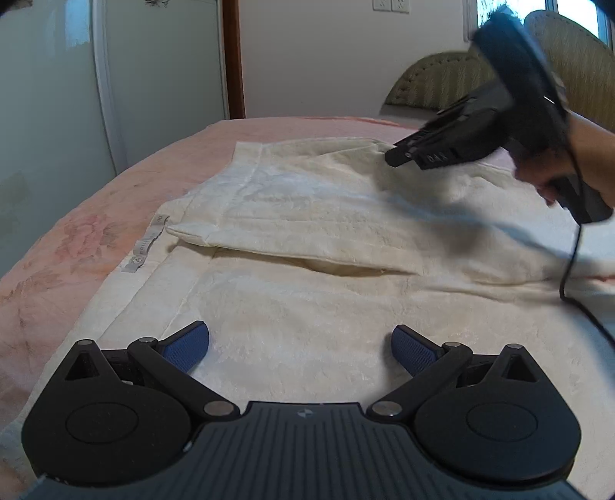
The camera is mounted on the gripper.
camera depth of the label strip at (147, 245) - 0.20 meters.
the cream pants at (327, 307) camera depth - 0.17 meters.
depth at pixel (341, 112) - 1.26 meters.
